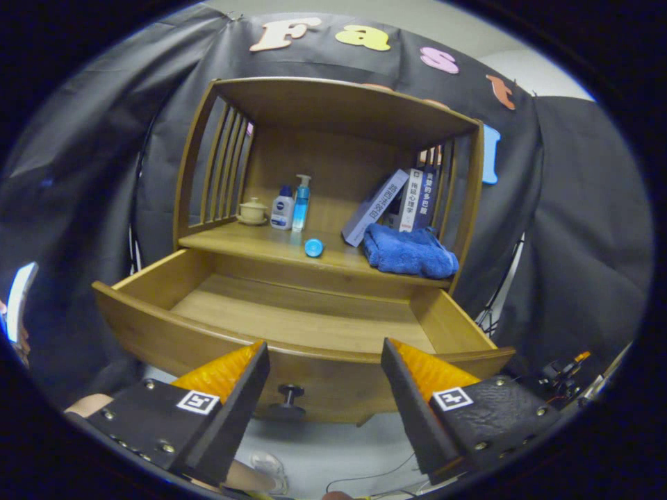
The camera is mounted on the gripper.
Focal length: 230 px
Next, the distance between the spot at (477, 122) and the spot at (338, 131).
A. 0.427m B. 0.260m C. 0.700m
A
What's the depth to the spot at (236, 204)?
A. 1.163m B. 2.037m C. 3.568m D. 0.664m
D
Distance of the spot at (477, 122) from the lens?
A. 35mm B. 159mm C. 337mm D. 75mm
C
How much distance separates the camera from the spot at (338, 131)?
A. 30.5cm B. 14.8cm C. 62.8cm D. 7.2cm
C
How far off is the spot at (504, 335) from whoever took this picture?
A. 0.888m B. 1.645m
A
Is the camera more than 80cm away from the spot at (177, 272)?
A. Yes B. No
B
